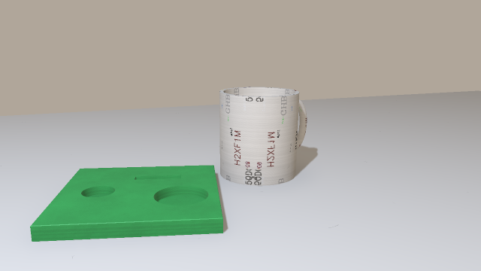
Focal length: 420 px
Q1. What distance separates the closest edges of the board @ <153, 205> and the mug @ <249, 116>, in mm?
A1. 9

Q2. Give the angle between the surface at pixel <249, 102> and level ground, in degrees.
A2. 90

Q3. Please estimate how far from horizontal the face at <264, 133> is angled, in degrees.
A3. 90

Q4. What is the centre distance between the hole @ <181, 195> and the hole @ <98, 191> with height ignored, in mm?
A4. 87

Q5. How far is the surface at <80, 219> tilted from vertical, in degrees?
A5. 90

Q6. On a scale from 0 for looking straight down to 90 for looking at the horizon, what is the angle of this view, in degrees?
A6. 77

